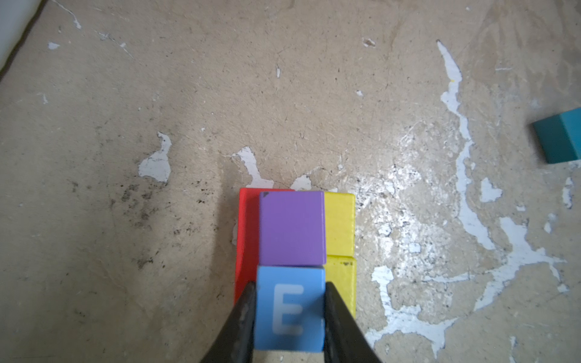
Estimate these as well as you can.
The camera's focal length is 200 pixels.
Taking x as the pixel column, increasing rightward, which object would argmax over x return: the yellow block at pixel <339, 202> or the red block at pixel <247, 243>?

the yellow block

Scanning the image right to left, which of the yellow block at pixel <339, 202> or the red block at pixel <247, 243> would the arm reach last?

the red block

